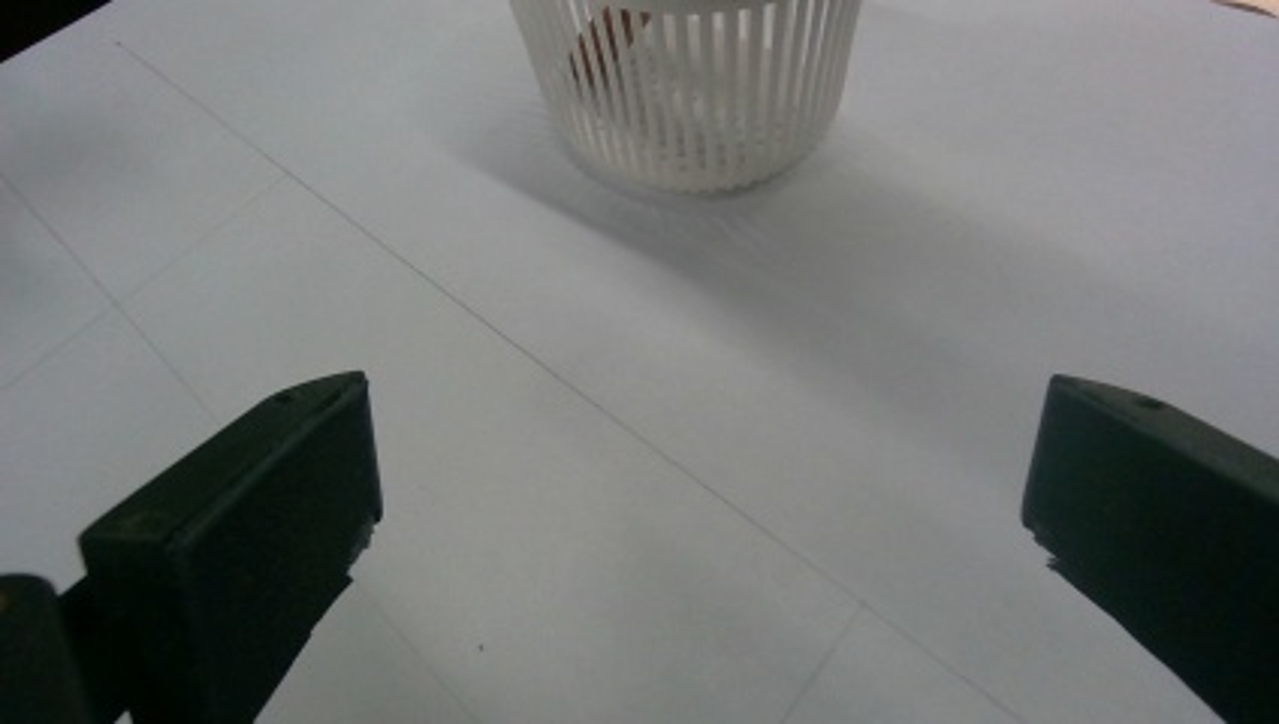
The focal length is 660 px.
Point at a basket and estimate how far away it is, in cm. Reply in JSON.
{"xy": [695, 104], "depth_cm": 22.2}
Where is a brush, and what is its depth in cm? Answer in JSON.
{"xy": [604, 46], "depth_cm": 21.2}
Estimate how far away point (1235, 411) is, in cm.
19.2
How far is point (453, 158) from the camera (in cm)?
29.8
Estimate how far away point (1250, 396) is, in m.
0.19
